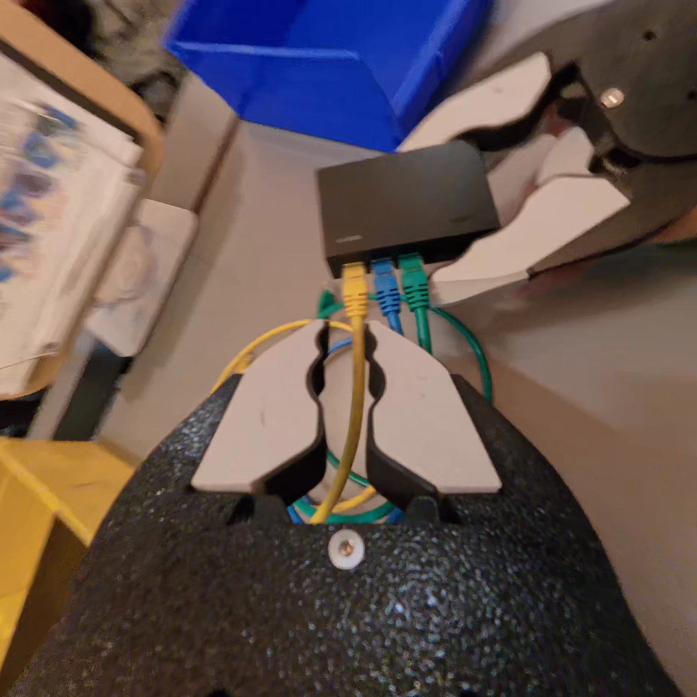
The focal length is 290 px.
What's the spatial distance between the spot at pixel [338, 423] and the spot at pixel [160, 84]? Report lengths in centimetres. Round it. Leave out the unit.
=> 287
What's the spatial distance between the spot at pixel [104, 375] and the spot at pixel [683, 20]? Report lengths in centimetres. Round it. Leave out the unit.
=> 60
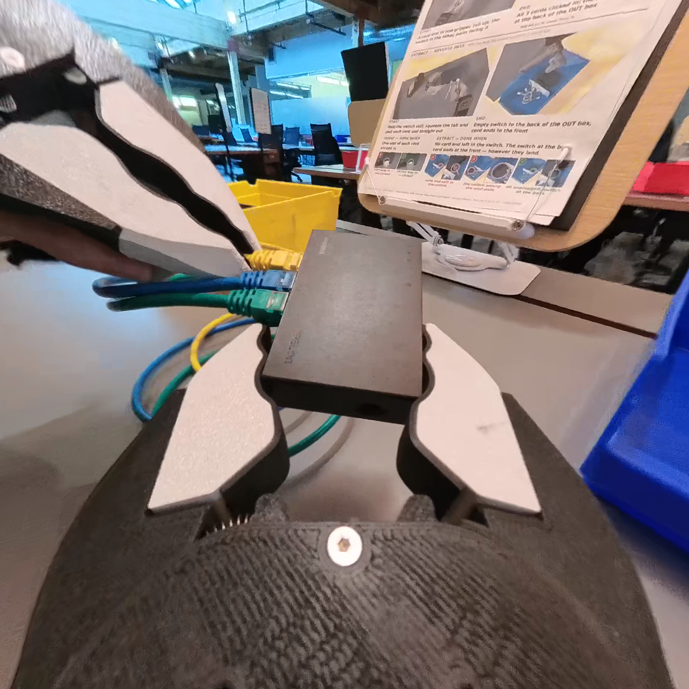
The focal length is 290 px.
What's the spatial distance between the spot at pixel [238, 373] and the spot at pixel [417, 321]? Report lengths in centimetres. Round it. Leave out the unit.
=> 7
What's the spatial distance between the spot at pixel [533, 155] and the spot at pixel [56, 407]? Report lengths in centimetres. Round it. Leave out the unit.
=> 53
